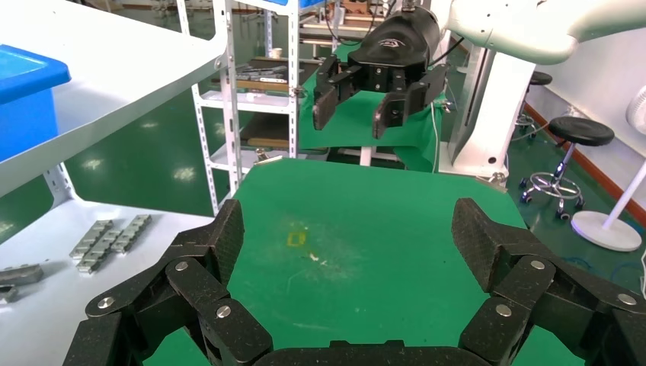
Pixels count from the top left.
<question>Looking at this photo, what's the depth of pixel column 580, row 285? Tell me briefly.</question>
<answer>The depth of pixel column 580, row 285 is 0.3 feet.</answer>
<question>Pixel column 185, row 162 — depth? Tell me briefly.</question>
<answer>The estimated depth of pixel column 185, row 162 from the camera is 7.8 feet.</answer>
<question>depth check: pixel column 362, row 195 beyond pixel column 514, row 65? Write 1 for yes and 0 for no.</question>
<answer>0</answer>
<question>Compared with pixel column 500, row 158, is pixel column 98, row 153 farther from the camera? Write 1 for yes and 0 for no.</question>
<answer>1</answer>
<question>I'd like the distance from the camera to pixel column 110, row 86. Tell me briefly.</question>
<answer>The depth of pixel column 110, row 86 is 1.3 feet.</answer>
